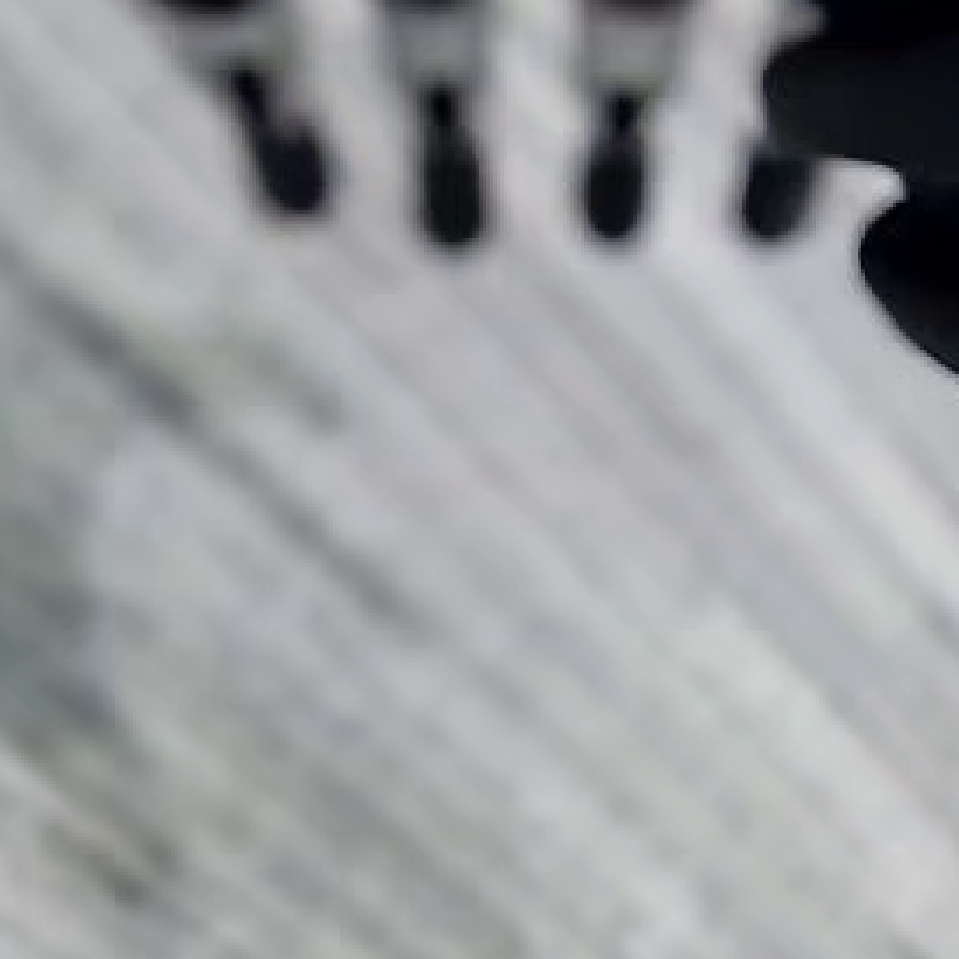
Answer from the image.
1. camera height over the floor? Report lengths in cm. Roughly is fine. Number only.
28
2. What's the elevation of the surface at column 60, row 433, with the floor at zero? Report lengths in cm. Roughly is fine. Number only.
0
